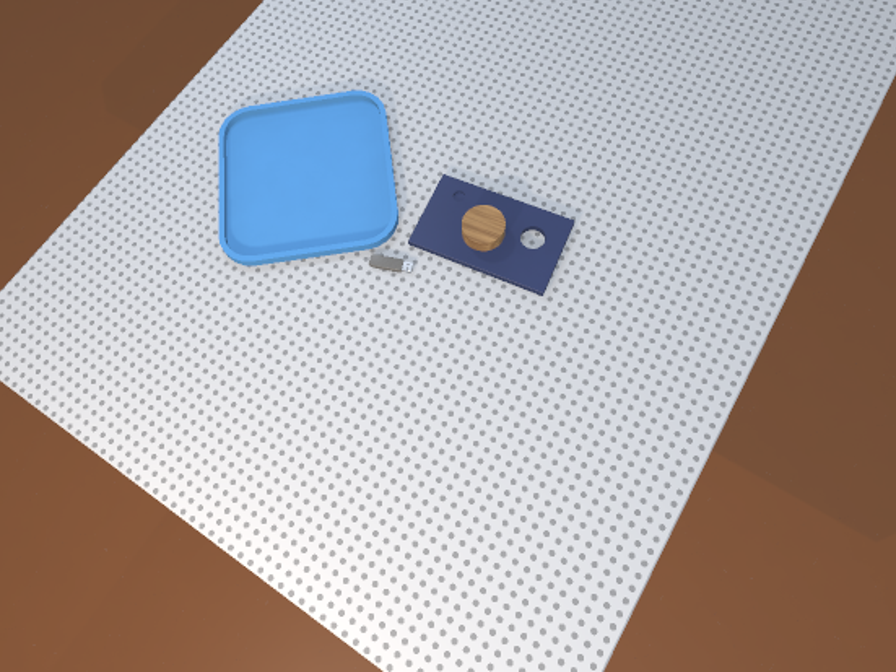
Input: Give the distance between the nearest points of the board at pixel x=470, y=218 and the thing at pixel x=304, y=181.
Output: 2.3 cm
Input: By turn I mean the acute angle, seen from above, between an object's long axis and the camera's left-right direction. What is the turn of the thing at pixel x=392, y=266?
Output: 13 degrees
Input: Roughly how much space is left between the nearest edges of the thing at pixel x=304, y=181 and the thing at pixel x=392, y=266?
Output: 1.1 cm
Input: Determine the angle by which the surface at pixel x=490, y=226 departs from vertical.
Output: 90 degrees
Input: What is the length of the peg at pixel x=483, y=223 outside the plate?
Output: 2.0 cm
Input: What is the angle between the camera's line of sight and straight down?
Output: 20 degrees
